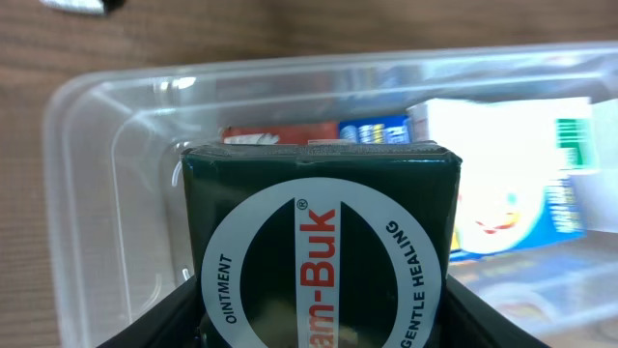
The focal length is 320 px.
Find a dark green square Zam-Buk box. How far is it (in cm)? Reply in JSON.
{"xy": [321, 218], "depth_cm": 6.9}
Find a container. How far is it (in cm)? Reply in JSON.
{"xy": [127, 117], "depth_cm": 20.2}
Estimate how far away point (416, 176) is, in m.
0.07
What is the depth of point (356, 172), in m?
0.07
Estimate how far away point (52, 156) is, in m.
0.19
